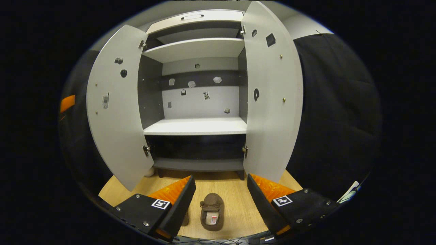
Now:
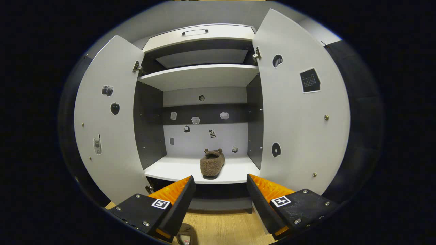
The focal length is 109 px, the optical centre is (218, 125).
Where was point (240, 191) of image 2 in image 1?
[231, 151]
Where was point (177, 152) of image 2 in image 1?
[174, 115]
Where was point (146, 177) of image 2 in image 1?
[144, 136]
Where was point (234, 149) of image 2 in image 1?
[226, 110]
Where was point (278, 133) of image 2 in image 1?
[256, 80]
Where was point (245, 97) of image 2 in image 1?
[236, 65]
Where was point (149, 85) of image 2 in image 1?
[151, 58]
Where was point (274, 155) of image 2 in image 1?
[255, 98]
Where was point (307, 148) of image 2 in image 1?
[274, 79]
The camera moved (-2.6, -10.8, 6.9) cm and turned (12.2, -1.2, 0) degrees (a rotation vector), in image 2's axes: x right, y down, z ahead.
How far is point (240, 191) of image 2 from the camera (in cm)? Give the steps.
Same point in image 1: (231, 151)
Lens distortion: too large to triangulate
Depth by eye ~ 49.9 cm
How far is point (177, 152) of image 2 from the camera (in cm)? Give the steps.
Same point in image 1: (174, 115)
Lens distortion: too large to triangulate
Depth by eye ~ 61.8 cm
